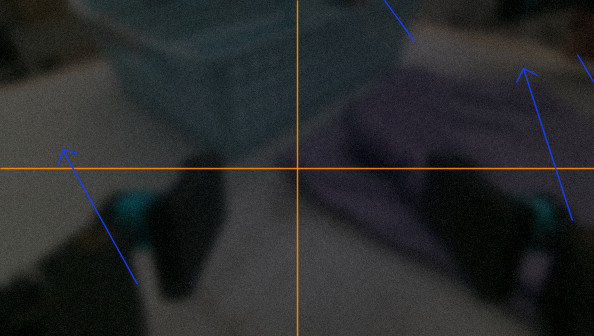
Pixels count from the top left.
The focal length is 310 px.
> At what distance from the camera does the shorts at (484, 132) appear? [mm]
Maybe 235 millimetres.
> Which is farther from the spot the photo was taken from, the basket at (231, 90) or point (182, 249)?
the basket at (231, 90)
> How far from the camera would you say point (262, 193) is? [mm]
That's 205 millimetres.
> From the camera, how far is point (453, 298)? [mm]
150 millimetres.
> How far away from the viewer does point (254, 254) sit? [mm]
The camera is 170 millimetres from point (254, 254).
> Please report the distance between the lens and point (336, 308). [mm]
I'd estimate 146 millimetres.
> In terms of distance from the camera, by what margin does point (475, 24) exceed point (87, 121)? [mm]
Close to 2305 millimetres.
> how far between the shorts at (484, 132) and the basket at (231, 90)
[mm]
It's about 193 millimetres.
